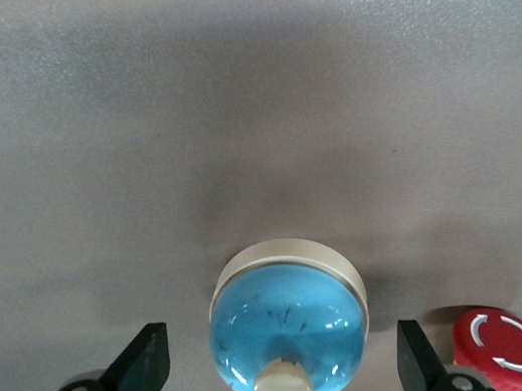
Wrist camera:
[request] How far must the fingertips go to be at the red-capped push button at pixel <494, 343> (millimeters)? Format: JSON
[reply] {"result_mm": 83}
